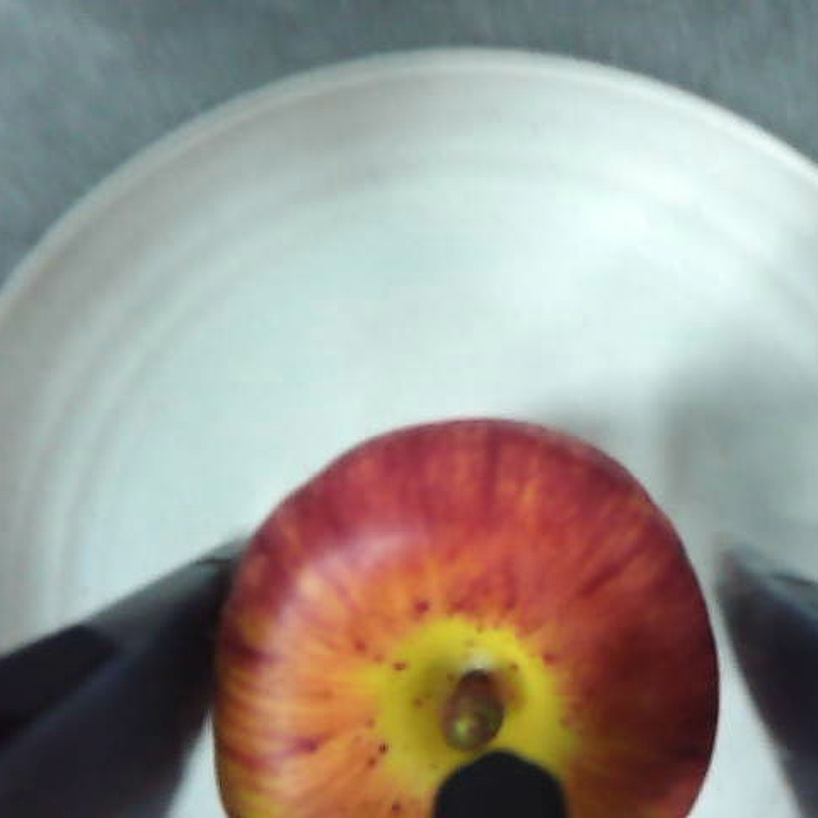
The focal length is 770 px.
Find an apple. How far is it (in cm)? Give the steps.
Position in the image: (471, 592)
Edges: (222, 618), (708, 618)
Size in the image = 708 - 222 = 486 px
True size ~ 6.0 cm
Depth = focal length * true size / size in the image = 770 * 6.0 / 486 = 9.5 cm
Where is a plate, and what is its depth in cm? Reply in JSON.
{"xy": [384, 242], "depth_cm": 17.3}
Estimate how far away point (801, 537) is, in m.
0.152
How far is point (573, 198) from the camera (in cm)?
16.2
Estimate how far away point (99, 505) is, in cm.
16.7
